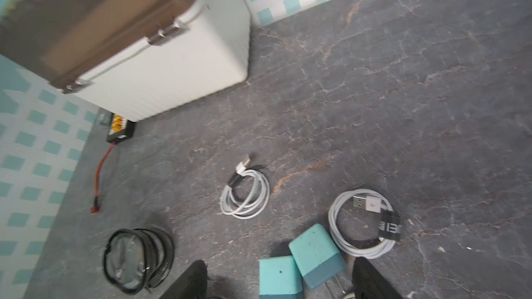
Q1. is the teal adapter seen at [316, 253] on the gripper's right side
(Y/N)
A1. Y.

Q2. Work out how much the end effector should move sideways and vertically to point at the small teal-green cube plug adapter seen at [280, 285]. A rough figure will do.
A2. Right 0 cm, down 10 cm.

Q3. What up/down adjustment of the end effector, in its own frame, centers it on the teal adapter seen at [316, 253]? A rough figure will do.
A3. Down 7 cm.

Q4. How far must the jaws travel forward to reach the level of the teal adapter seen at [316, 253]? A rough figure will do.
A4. 7 cm.

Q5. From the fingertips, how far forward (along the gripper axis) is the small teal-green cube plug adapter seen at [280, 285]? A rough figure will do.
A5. 6 cm.

